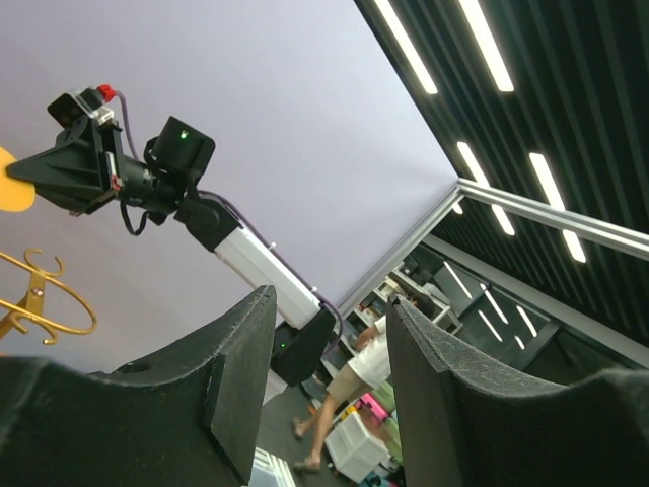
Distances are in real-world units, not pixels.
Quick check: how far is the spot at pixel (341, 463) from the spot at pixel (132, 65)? 3512 millimetres
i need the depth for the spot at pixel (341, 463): 3393 millimetres
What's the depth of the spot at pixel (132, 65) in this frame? 666 millimetres
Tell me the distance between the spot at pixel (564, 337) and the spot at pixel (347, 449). 2448 millimetres
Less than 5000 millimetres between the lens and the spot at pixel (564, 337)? Yes
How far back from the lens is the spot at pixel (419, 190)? 1012 millimetres
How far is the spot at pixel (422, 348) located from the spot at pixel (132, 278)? 824 millimetres
